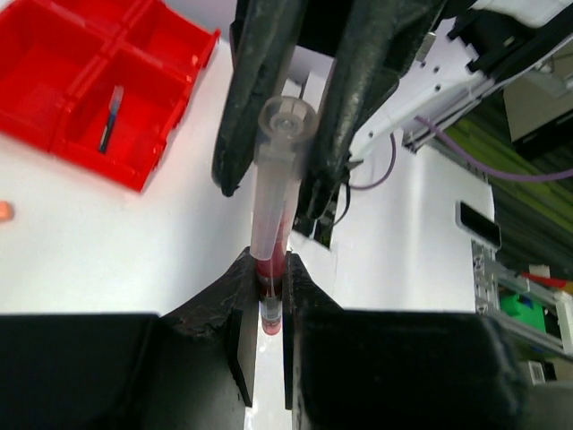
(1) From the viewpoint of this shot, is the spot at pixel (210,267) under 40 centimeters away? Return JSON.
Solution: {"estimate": false}
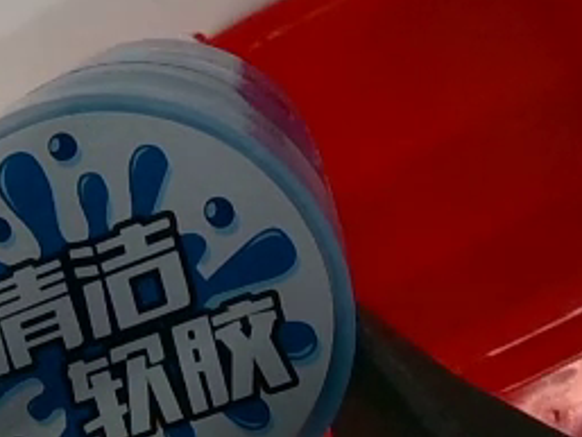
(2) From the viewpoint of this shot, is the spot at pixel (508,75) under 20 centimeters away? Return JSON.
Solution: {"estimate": false}
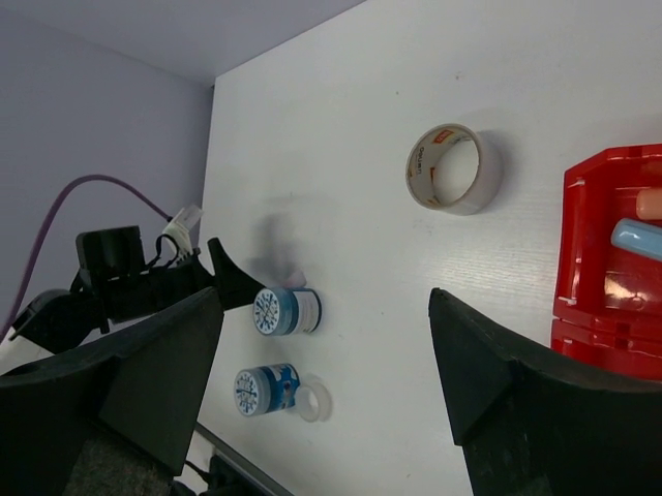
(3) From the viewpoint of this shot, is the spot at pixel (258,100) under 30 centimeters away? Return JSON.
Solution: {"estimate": false}
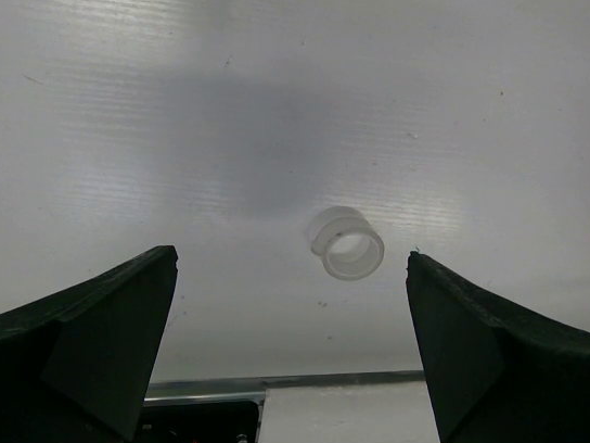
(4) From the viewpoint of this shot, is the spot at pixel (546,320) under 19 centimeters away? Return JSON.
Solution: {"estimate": true}
